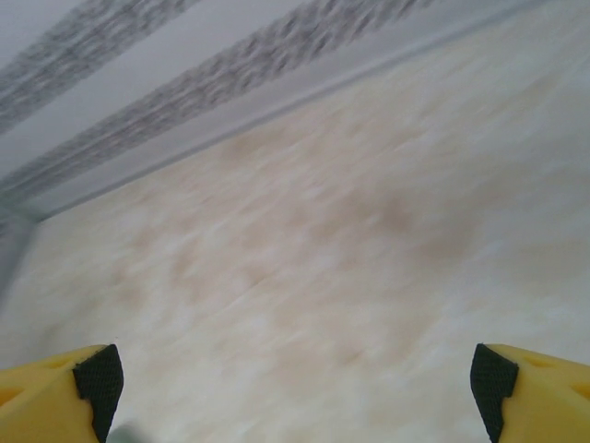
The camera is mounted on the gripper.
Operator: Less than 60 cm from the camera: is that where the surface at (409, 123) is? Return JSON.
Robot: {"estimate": true}
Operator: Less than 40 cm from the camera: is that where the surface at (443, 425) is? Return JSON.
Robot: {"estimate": true}
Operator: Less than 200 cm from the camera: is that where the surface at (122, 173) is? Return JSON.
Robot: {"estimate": true}
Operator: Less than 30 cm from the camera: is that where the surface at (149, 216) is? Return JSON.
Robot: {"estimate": false}
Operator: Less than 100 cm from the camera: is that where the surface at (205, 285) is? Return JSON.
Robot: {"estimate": true}
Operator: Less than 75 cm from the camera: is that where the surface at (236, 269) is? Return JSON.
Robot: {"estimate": true}
